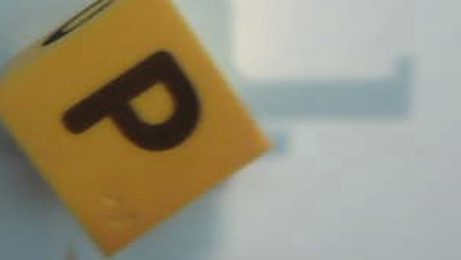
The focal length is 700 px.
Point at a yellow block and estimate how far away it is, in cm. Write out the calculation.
Location: (119, 103)
Edge pixels: (42, 171), (207, 56)
Size in pixels = √((207 − 42)² + (171 − 56)²) = 201 px
Actual size ≈ 4.8 cm
Depth = focal length × actual size ÷ size in pixels = 700 × 4.8 ÷ 201 = 16.7 cm
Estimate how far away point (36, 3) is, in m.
0.213
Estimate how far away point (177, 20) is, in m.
0.165
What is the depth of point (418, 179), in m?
0.228
